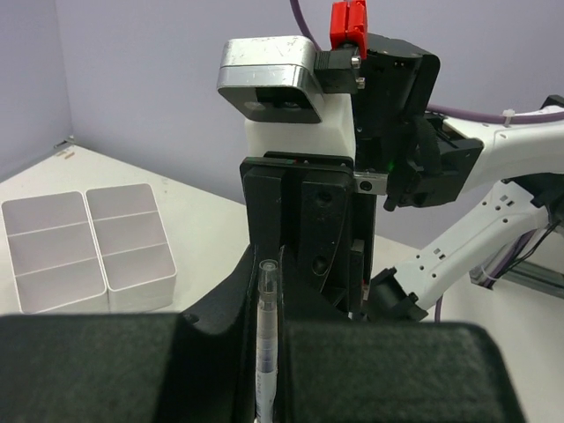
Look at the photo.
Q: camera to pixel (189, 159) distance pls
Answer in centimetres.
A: 80.6 cm
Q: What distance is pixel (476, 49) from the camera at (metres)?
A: 0.557 m
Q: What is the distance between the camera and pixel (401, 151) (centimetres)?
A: 25.7 cm
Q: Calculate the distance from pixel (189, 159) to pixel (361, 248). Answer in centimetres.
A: 68.7 cm
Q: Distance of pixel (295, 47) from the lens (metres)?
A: 0.133 m
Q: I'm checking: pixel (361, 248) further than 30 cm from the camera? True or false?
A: false
